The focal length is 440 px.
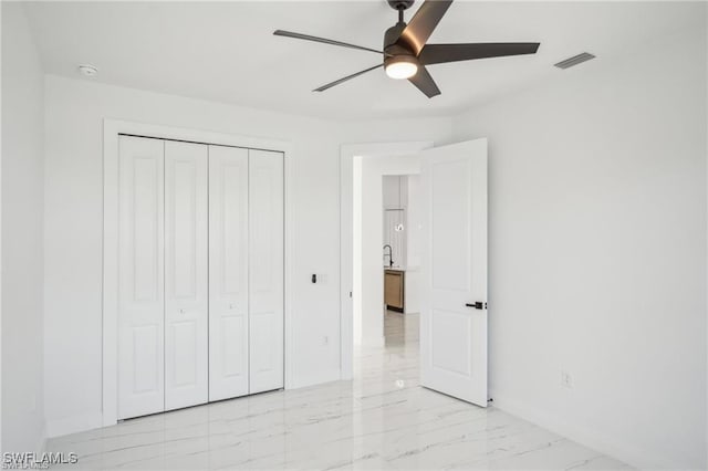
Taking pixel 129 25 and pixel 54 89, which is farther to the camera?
pixel 54 89

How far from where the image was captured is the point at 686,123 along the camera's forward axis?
8.42 feet

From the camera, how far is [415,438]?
323 cm

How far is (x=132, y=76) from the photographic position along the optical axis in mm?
3270

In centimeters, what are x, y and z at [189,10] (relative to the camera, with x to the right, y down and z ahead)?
(-86, -118, 233)

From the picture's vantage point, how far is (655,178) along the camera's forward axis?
2711 mm

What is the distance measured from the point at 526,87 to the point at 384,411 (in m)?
2.88

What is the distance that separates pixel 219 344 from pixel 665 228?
3.45m

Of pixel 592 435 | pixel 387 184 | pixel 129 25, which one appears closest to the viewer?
pixel 129 25

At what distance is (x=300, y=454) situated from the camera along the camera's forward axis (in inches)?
117

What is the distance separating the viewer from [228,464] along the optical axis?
9.32 ft

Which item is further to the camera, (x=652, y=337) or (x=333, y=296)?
(x=333, y=296)

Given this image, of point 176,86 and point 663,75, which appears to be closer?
point 663,75

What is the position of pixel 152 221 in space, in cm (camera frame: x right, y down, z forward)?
(-164, -11, 361)

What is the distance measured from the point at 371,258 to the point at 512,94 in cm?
306

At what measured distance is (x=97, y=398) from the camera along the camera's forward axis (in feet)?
11.0

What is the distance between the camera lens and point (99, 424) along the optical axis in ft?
11.0

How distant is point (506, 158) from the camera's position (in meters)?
3.79

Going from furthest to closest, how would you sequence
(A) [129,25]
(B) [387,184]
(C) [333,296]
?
(B) [387,184], (C) [333,296], (A) [129,25]

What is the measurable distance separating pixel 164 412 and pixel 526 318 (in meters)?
3.05

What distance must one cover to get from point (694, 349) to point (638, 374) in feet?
1.25

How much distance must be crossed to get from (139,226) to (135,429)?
5.08ft

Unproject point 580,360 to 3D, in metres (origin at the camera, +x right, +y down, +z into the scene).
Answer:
(1.61, 0.89, 3.17)
